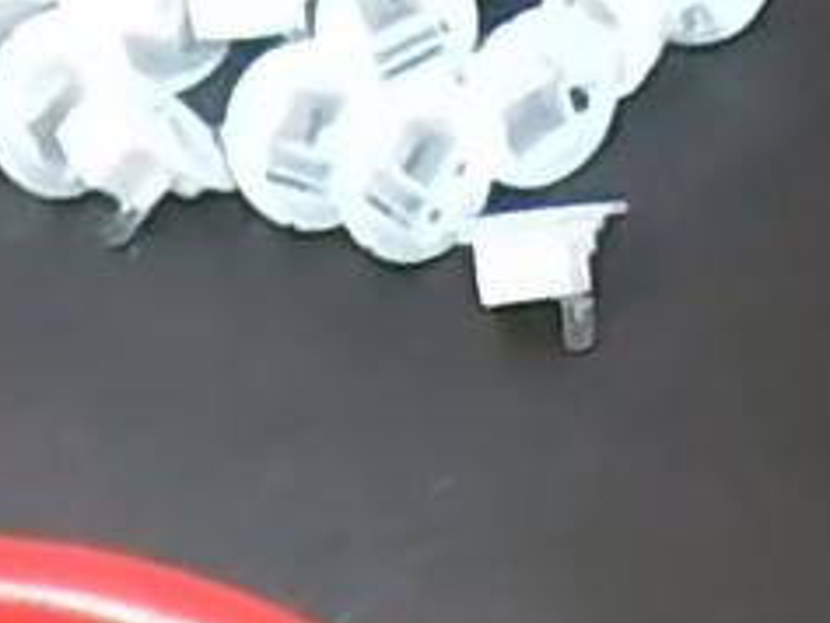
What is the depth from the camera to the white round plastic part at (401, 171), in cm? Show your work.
Edges: (414, 79), (414, 265)
Real size across the view: about 3.4 cm
Size in pixels = 265 - 79 = 186 px
Focal length: about 2080 px
Depth = focal length * real size / size in pixels = 2080 * 3.4 / 186 = 38.0 cm
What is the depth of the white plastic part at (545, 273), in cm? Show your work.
Edges: (480, 303), (626, 202)
Real size across the view: about 3.1 cm
Size in pixels = sqrt((626 - 480)^2 + (303 - 202)^2) = 178 px
Depth = focal length * real size / size in pixels = 2080 * 3.1 / 178 = 36.2 cm
